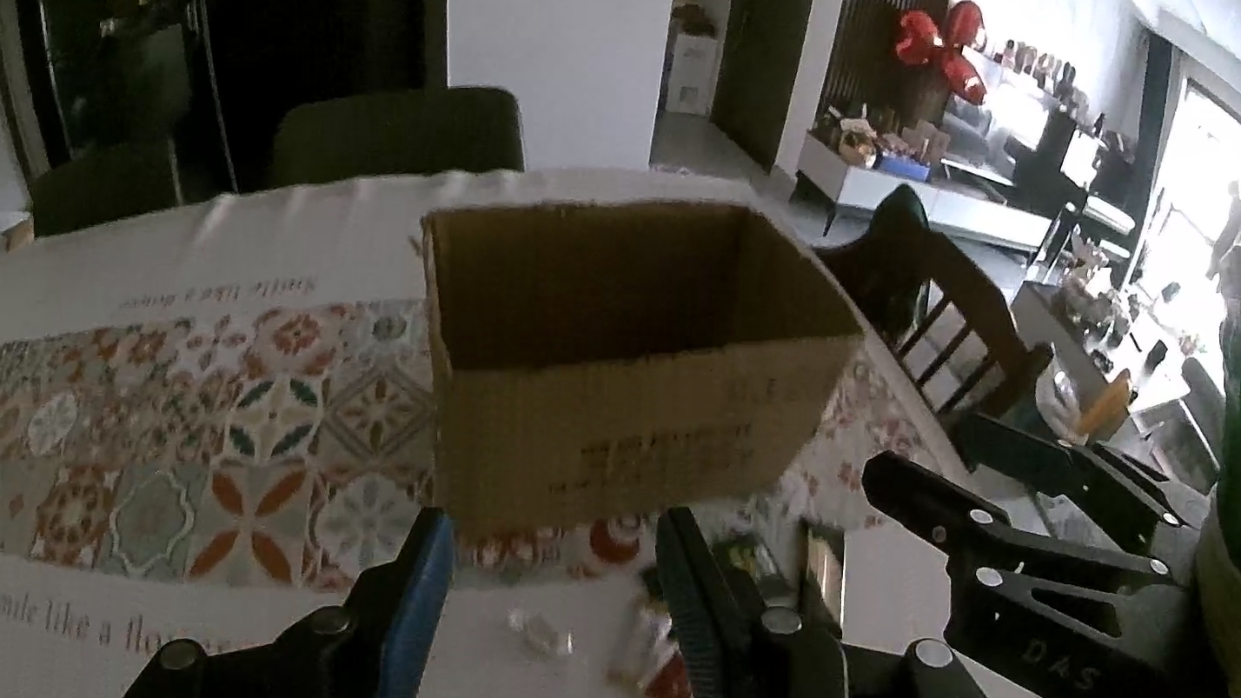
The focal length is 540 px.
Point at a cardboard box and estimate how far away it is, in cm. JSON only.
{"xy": [693, 364], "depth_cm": 23.7}
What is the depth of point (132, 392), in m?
0.384
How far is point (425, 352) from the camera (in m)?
0.440
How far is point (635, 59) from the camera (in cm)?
125.5
